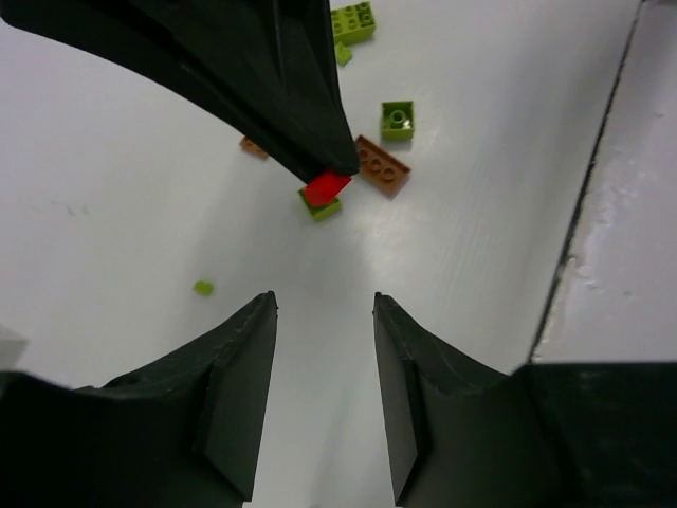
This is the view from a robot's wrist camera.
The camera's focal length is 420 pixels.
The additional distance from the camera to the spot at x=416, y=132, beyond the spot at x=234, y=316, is 29.6 cm.
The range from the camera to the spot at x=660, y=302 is 35.9 cm.
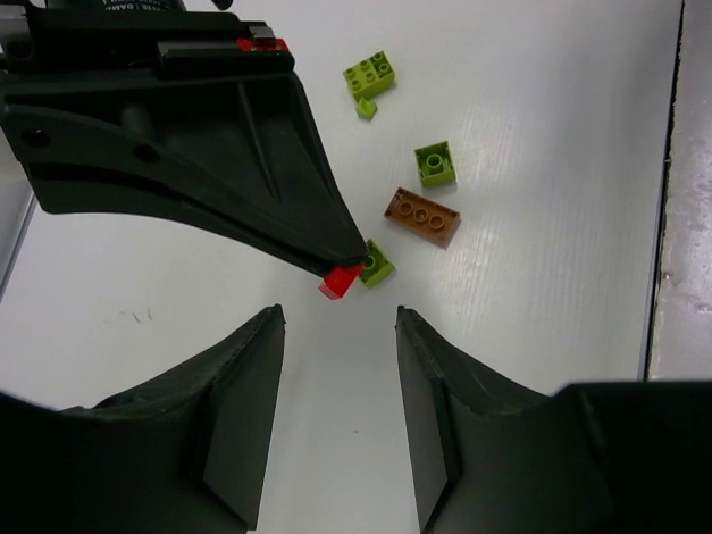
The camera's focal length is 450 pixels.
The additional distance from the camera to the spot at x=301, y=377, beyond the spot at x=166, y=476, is 35.5 cm.
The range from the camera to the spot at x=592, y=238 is 36.9 cm.
